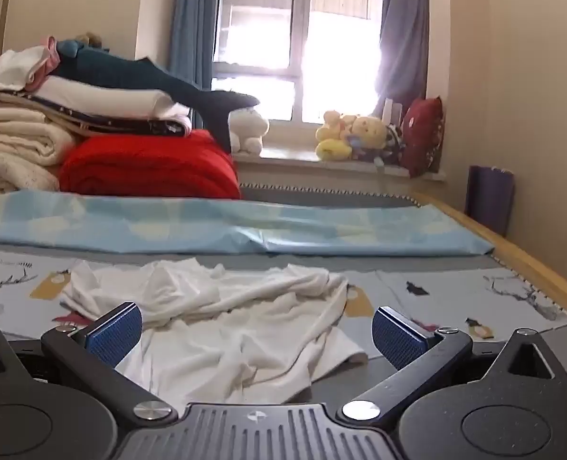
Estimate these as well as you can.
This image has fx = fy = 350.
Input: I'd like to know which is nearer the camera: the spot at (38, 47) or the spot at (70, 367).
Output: the spot at (70, 367)
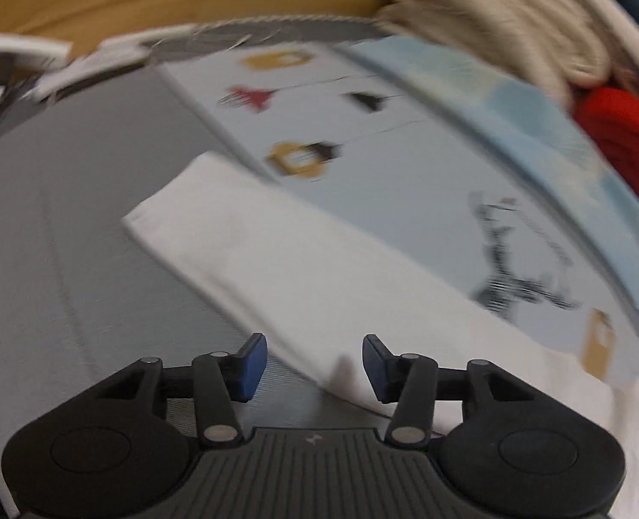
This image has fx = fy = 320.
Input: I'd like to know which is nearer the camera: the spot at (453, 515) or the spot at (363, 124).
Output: the spot at (453, 515)
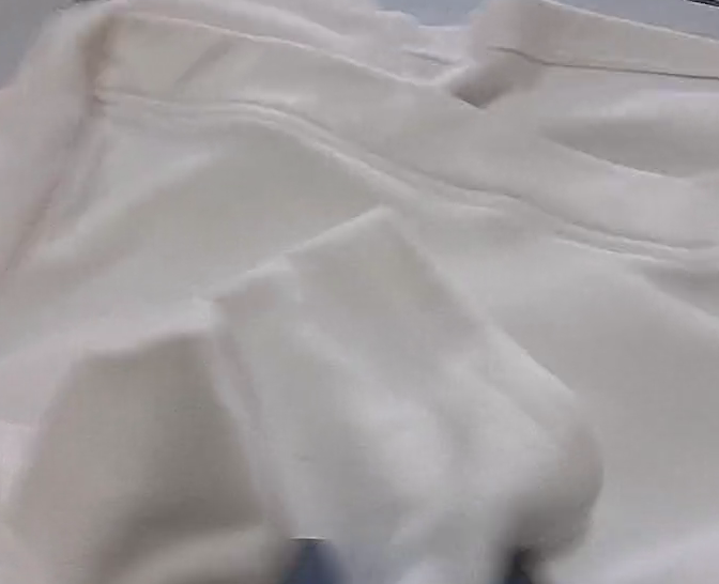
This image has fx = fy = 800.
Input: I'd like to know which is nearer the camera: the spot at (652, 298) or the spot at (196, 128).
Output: the spot at (652, 298)
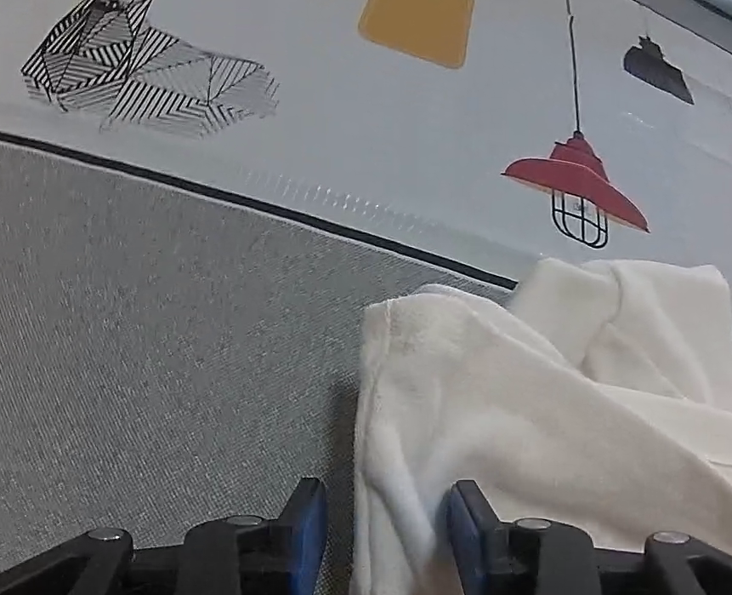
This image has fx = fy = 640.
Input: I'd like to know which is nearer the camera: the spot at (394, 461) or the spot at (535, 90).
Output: the spot at (394, 461)
